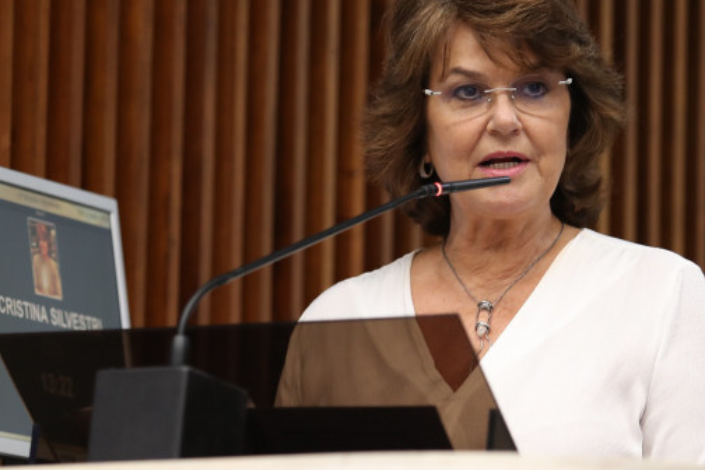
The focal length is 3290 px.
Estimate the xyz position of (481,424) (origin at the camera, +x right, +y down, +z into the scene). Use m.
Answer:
(0.13, 0.19, 3.31)

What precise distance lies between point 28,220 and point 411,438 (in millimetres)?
3120

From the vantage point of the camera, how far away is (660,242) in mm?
8864

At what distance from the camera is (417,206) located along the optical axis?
5890 millimetres

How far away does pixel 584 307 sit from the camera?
507 centimetres

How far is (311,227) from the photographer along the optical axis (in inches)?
316

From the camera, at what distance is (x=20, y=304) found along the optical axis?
20.1ft

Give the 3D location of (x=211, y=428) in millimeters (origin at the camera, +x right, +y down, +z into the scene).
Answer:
(-140, 193, 3273)

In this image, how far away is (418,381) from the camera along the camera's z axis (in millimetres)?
3268

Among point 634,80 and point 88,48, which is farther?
point 634,80

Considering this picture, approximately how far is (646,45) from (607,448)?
4.24 meters

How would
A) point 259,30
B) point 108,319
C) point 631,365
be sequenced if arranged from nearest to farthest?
point 631,365
point 108,319
point 259,30

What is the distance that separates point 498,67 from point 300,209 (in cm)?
260

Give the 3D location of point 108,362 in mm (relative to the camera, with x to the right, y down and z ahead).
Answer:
(-256, 134, 3446)

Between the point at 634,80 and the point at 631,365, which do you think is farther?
the point at 634,80

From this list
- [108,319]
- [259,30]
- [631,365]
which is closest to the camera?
[631,365]

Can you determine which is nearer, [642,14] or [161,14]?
[161,14]

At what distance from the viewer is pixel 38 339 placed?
11.7 feet

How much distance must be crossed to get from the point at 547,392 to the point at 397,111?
98 cm

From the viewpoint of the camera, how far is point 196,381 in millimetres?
3212

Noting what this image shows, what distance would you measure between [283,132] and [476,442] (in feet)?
15.2

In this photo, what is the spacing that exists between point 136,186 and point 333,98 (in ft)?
2.97

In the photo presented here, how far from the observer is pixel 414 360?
128 inches
